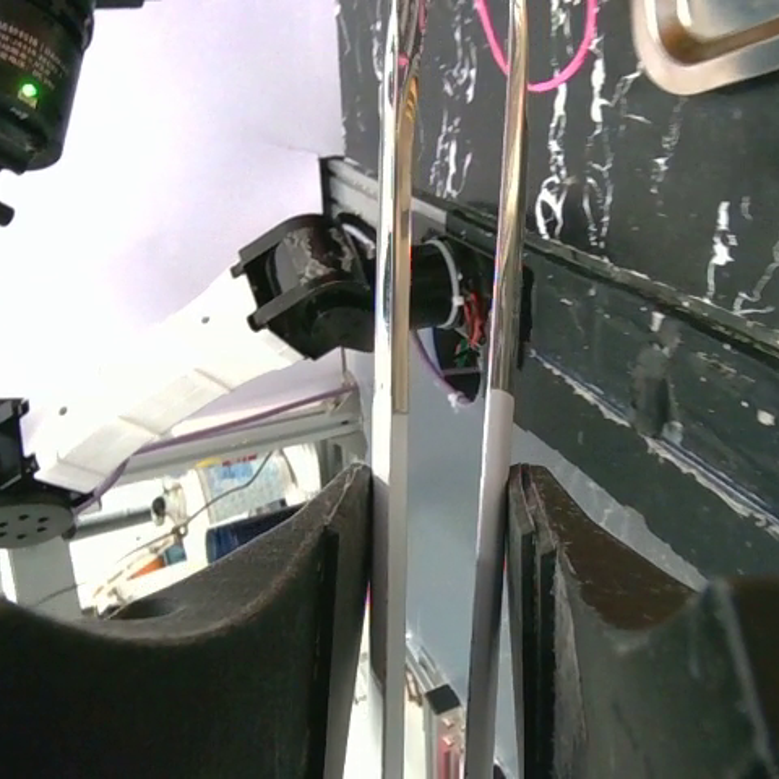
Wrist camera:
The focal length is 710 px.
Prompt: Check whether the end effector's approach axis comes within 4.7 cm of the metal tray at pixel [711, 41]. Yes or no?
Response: no

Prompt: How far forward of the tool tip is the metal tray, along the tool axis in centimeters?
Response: roughly 20.3 cm

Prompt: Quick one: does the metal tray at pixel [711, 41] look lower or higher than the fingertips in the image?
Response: higher

